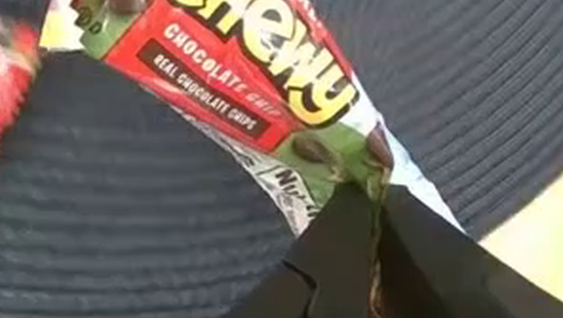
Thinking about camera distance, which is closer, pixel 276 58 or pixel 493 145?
pixel 276 58

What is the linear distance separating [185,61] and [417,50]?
0.308 ft

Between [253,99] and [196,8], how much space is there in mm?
17

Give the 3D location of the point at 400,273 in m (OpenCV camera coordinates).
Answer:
(0.016, 0.015, 0.081)

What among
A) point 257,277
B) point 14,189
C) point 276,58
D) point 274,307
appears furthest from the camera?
point 257,277

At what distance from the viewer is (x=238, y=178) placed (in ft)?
0.53

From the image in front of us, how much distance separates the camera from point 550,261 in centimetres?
20.5

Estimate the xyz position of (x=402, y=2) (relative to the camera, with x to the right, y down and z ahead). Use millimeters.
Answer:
(33, -43, 164)

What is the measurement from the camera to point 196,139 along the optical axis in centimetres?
15.6

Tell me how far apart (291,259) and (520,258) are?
0.479ft

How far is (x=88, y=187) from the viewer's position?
15.0cm

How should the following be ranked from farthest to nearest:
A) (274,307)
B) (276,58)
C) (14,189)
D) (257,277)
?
(257,277), (14,189), (276,58), (274,307)

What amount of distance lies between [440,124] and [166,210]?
0.264ft

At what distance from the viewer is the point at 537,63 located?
0.18 meters

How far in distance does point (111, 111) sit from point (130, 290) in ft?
0.15

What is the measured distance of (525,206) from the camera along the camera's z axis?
19.5 centimetres

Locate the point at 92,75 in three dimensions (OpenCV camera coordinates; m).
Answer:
(-0.044, -0.020, 0.144)

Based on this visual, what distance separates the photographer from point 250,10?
9.1 cm

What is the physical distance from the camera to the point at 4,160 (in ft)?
0.47

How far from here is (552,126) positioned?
191 millimetres

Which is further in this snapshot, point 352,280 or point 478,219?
point 478,219

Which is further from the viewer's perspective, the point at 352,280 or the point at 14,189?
the point at 14,189

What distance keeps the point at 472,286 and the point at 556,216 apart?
150 mm
